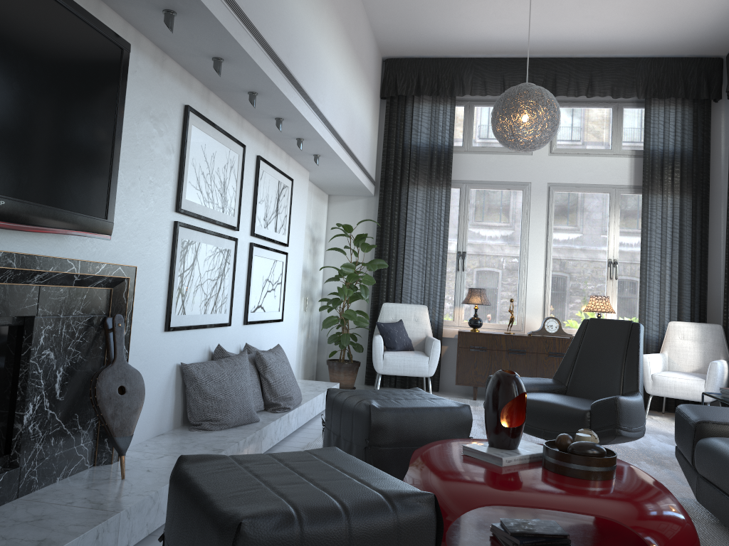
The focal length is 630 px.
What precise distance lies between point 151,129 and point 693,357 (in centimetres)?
488

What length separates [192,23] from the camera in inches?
98.0

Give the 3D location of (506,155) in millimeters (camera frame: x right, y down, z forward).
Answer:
(1406, -916, 6244)

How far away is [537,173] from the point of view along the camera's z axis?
618 centimetres

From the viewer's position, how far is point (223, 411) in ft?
10.3

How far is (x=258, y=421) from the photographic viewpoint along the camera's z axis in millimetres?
3373

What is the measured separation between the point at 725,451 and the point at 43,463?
2515 millimetres

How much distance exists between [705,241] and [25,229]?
5688mm

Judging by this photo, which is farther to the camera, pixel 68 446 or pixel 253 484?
pixel 68 446

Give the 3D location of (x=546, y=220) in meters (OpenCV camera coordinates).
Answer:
(1.77, -0.27, 6.13)

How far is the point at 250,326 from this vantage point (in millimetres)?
4101

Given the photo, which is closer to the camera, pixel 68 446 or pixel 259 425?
pixel 68 446

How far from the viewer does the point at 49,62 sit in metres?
1.90

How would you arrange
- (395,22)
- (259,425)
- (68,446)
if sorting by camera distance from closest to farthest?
(68,446), (259,425), (395,22)

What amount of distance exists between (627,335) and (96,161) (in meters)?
3.05

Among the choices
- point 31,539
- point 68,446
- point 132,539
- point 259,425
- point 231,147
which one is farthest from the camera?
point 231,147

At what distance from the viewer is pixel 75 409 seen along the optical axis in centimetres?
225

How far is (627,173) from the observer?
19.8 feet

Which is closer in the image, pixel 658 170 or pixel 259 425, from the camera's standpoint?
pixel 259 425

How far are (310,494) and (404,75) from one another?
536 centimetres

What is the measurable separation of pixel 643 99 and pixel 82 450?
5724 millimetres

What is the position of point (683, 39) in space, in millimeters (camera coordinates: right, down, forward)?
(2812, -1841, 5568)

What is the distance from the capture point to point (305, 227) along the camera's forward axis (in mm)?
5302
